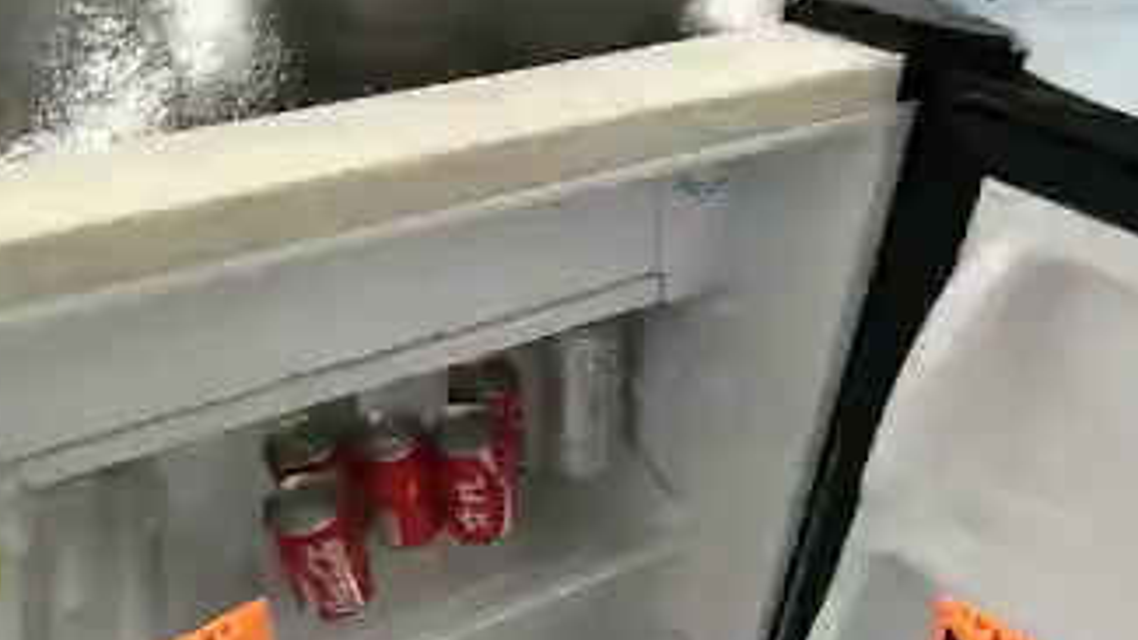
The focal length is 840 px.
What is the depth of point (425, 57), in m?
0.32
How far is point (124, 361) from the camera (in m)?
0.36
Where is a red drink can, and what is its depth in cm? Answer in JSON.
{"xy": [400, 484], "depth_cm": 60.1}
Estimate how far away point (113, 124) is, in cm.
27.4
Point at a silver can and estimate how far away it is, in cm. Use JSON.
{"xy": [586, 354], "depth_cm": 61.3}
